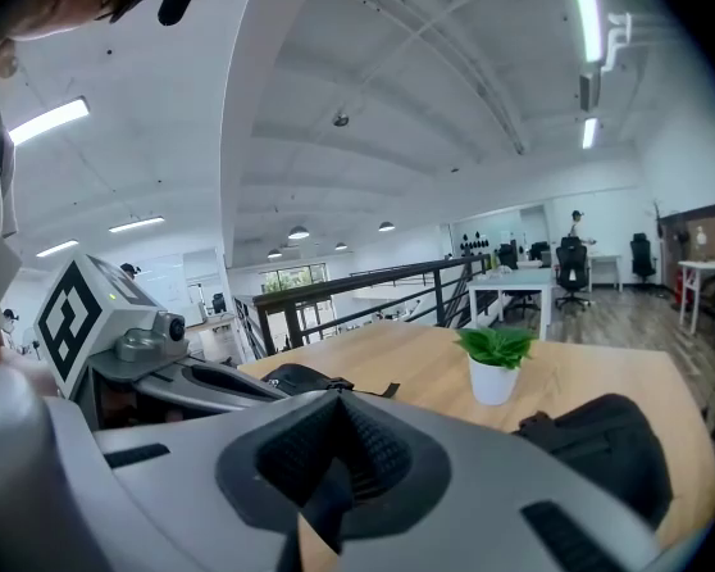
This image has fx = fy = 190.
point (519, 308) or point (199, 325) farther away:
Point (519, 308).
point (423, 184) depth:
5.49 m.
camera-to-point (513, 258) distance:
2.71 m.
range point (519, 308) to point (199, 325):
4.66 m.
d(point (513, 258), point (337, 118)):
3.22 m.
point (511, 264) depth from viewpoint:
2.68 m.
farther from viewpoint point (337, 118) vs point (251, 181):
Point (251, 181).
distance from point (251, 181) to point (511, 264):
5.32 m.
